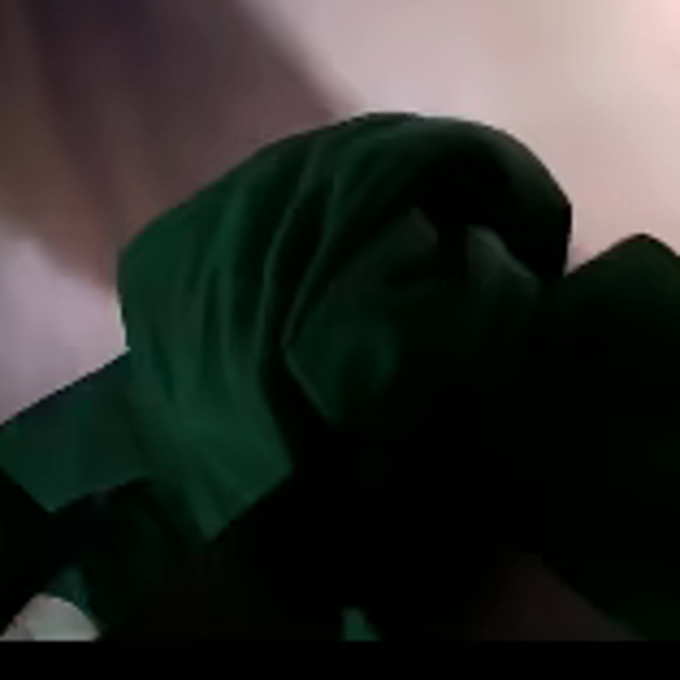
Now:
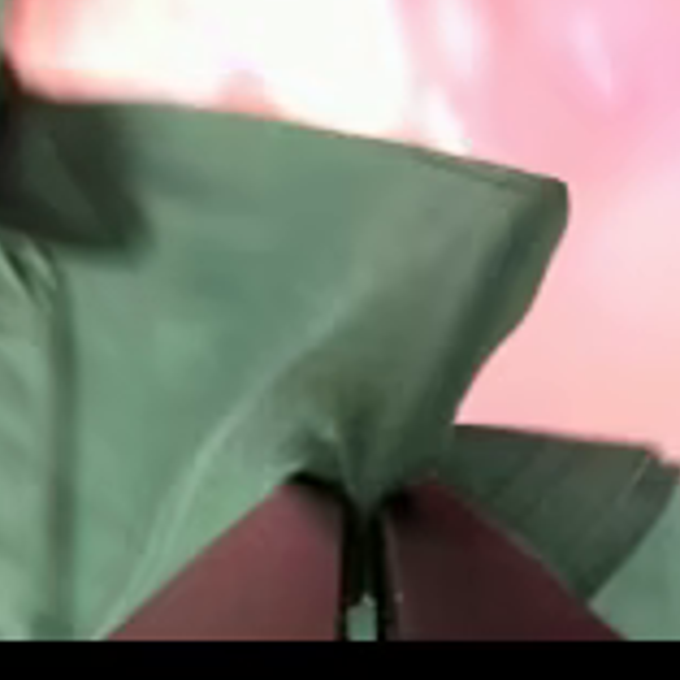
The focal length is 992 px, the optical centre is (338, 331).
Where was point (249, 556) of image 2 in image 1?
on the gripper
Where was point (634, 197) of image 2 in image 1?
out of view
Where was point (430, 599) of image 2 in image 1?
on the gripper
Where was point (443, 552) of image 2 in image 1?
on the gripper
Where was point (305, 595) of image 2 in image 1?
on the gripper
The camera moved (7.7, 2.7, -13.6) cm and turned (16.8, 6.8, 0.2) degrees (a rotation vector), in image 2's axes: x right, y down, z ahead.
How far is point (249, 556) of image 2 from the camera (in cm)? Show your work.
In image 1: it moves with the camera, so can't triangulate
Estimated depth ≈ 11.6 cm
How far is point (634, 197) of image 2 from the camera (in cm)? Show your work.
In image 1: out of view, so can't triangulate
Estimated depth ≈ 28.1 cm
